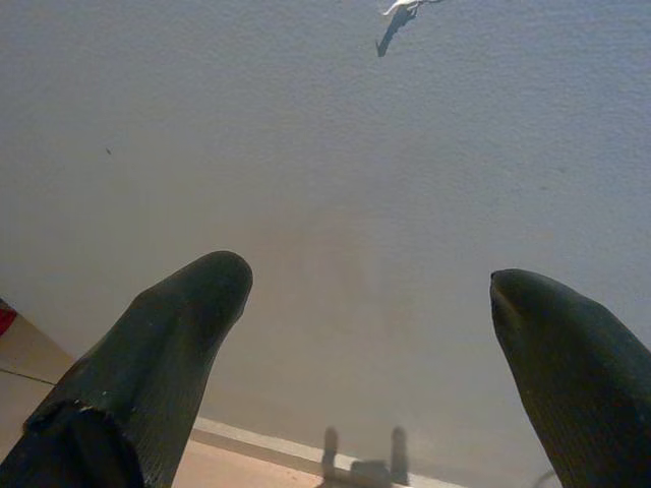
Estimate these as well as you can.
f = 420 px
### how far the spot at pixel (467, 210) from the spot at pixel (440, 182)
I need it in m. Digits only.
0.022

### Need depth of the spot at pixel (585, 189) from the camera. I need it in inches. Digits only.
7.3

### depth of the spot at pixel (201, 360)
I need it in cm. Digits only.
8.0

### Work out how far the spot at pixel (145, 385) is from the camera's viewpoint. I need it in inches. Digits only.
2.4

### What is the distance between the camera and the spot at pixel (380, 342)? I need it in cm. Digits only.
32.4

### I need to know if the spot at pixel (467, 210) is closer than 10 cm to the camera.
no

